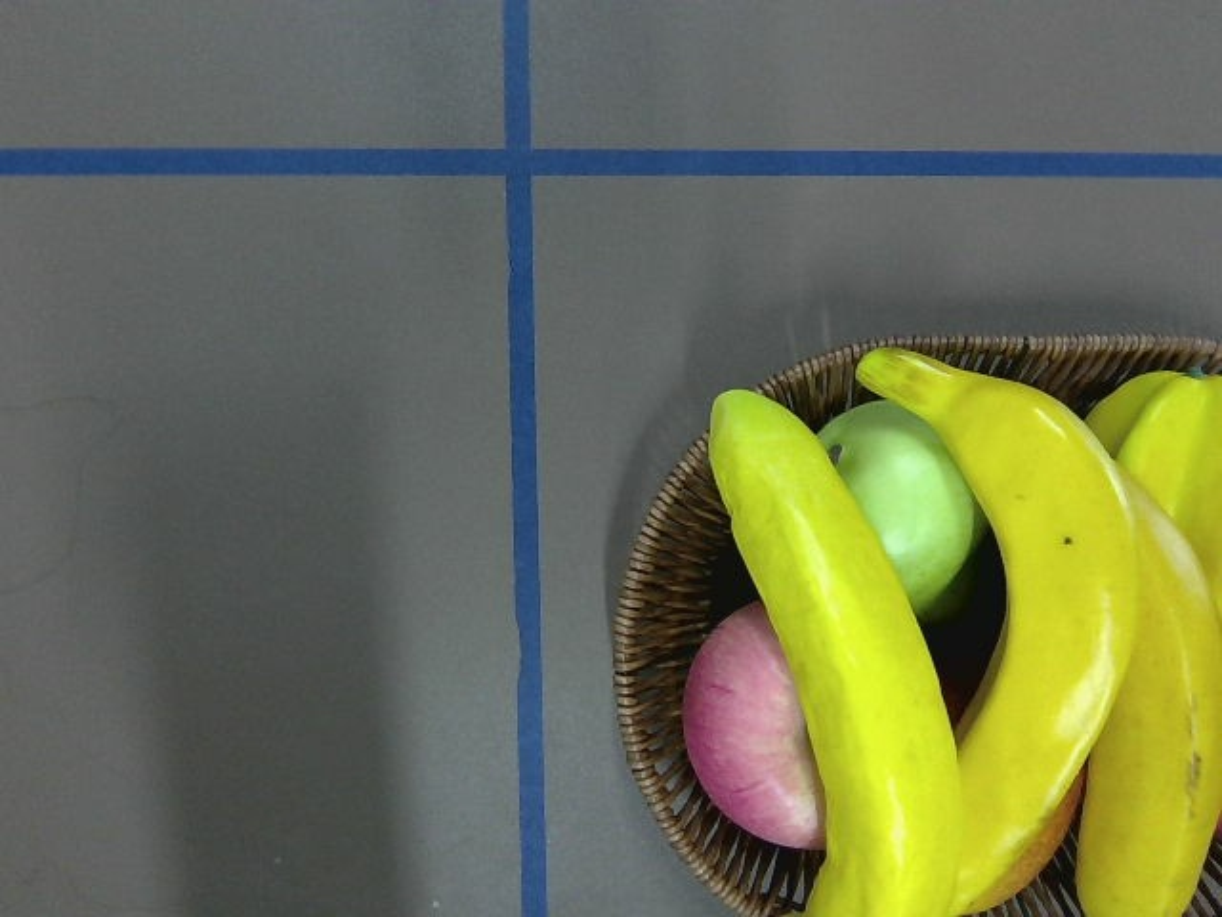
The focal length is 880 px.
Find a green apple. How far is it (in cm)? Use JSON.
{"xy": [909, 488], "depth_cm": 28.8}
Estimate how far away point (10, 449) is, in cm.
33.4
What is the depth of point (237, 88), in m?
0.338
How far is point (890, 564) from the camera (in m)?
0.268
